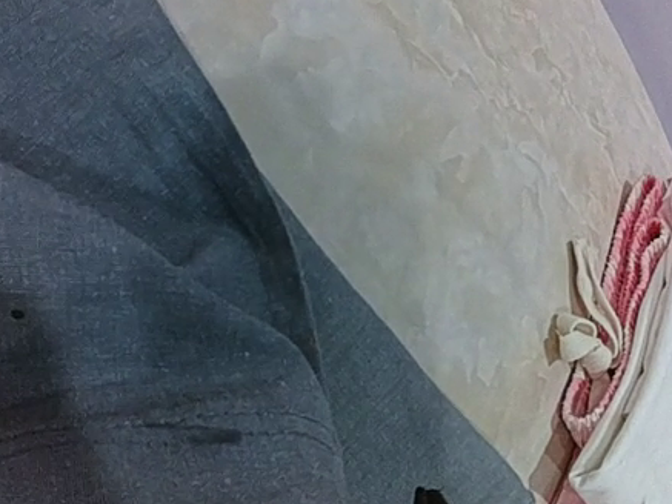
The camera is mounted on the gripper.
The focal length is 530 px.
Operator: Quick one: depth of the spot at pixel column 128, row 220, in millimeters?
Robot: It's about 131 mm away.
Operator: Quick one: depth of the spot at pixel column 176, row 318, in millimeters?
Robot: It's about 131 mm away.
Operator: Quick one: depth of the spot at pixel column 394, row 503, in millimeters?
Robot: It's about 173 mm away.
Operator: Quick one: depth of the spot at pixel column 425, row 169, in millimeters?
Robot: It's about 206 mm away.
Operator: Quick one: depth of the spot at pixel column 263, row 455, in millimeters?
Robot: It's about 138 mm away.
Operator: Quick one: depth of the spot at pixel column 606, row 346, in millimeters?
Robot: It's about 249 mm away.
